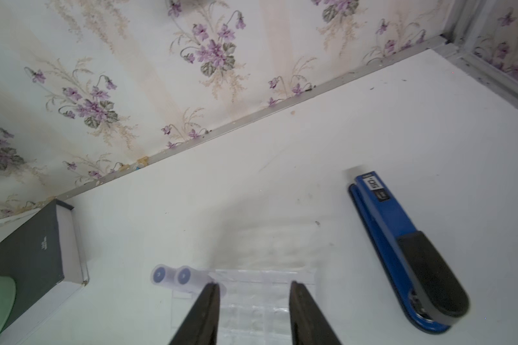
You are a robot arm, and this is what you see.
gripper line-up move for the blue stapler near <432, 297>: right 14.6 cm, down 7.6 cm
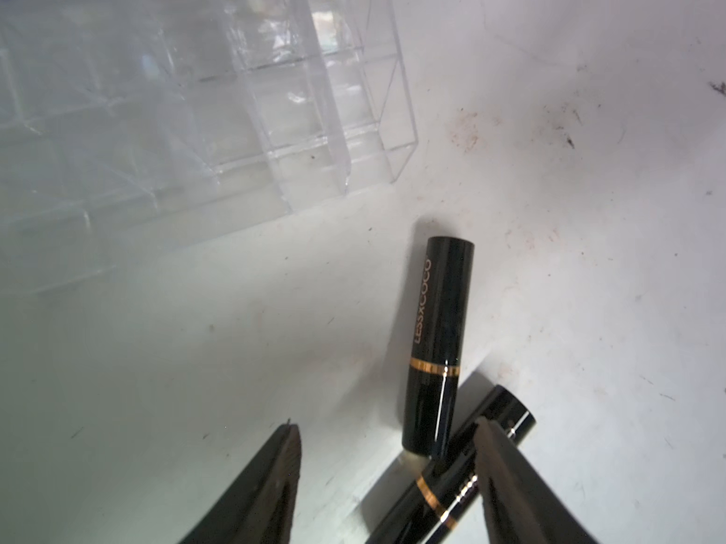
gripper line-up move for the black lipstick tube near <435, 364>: right 1.7 cm, up 0.1 cm
